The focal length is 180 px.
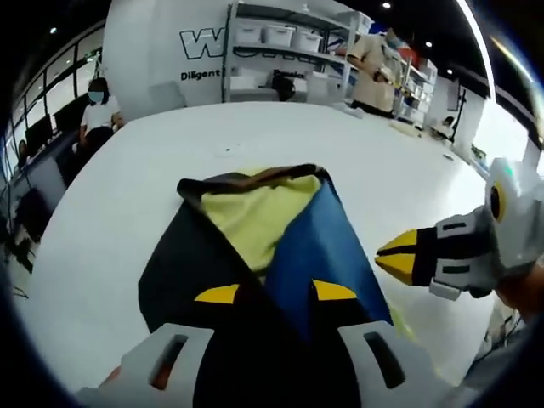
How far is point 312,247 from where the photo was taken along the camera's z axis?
0.165 meters

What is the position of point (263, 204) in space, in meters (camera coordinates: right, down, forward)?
(-0.018, 0.001, 0.240)

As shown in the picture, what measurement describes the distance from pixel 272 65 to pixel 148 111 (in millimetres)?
1768

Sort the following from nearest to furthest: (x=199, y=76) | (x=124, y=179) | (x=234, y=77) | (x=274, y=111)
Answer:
(x=124, y=179)
(x=274, y=111)
(x=234, y=77)
(x=199, y=76)

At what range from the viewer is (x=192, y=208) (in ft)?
0.702

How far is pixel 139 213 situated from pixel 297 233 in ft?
0.734

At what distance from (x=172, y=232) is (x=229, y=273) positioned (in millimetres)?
89

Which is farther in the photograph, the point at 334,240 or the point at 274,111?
the point at 274,111

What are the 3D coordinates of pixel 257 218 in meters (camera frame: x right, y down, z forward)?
(-0.022, 0.018, 0.218)

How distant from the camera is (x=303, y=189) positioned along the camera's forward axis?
10.66 inches

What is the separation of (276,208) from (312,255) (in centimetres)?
9.3

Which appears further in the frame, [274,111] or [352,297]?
[274,111]

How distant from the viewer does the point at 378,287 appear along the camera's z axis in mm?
149

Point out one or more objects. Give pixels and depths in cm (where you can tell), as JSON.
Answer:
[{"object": "garment", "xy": [255, 217], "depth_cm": 22.0}, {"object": "person", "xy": [378, 64]}, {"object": "white table", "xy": [110, 204]}]

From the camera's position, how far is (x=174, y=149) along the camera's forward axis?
36.5cm

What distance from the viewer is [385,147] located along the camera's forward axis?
525mm

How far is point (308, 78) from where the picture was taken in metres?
1.689

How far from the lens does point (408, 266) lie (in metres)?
0.118
